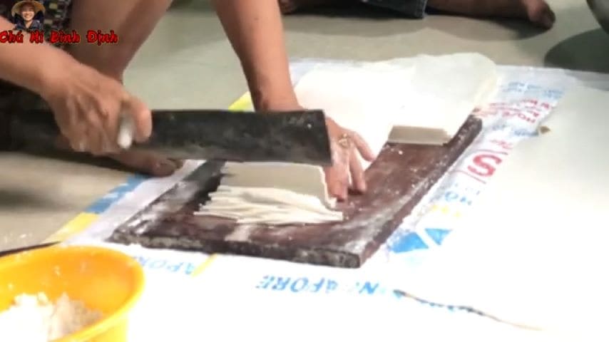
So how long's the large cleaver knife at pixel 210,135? approx. 0.38 m
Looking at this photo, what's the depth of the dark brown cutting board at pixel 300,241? approx. 1.62 m
